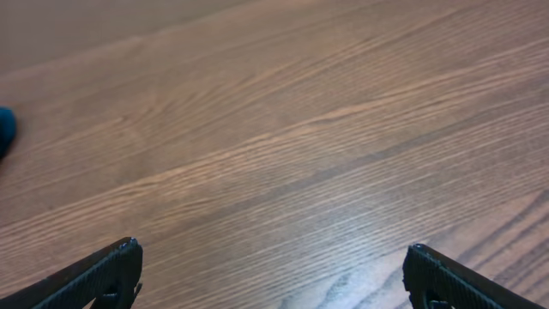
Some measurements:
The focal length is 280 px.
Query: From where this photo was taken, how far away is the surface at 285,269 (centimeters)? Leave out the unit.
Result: 21.2
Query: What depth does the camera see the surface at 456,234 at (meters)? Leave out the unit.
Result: 0.211
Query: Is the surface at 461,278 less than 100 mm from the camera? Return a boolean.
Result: true
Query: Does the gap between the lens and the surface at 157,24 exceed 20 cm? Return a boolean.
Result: true
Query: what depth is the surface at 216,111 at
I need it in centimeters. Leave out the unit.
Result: 34.9
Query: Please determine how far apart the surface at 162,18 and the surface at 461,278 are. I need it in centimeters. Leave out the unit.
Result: 60.9
